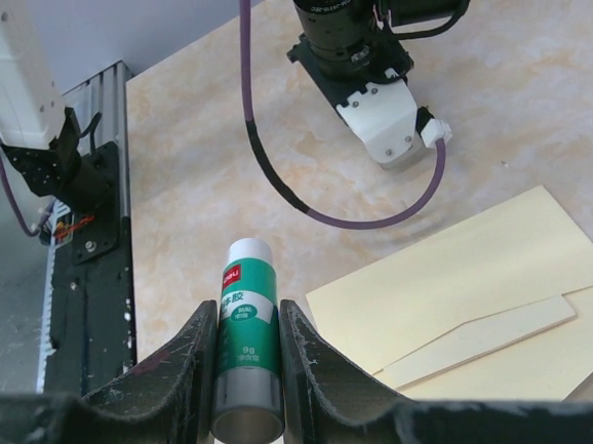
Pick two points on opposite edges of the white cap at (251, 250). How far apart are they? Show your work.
Actual size ≈ 1.5 cm
Edges: (229, 250), (271, 251)
Size in pixels = sqrt((271 - 229)^2 + (251 - 250)^2) = 42 px
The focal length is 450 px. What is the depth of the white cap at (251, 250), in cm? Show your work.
Distance from the camera = focal length * actual size / size in pixels = 450 * 1.5 / 42 = 16.1 cm
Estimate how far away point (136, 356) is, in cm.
46.6
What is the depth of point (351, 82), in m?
0.386
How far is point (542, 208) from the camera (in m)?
0.358
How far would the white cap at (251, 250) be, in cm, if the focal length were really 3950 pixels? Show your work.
Distance from the camera = focal length * actual size / size in pixels = 3950 * 1.5 / 42 = 141.1 cm
